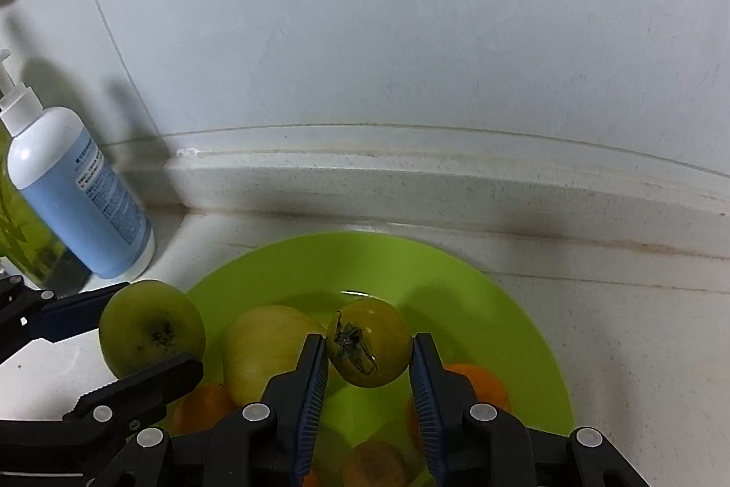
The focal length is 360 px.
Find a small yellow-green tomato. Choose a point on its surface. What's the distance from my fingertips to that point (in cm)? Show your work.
Where the fingertips would meet: pixel (371, 346), depth: about 12.9 cm
Small yellow-green tomato: pixel (372, 342), depth: about 10.7 cm
Forward = object depth - fingertip depth = 10.7 - 12.9 = -2.2 cm
Right of the fingertips: about 0.0 cm
Down from the fingertips: about -0.7 cm
Total distance = sqrt(forward^2 + right^2 + down^2) = sqrt((-2.2)^2 + 0.0^2 + (-0.7)^2) = 2.3 cm
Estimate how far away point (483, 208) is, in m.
0.20
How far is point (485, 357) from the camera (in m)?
0.15
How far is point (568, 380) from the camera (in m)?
0.15
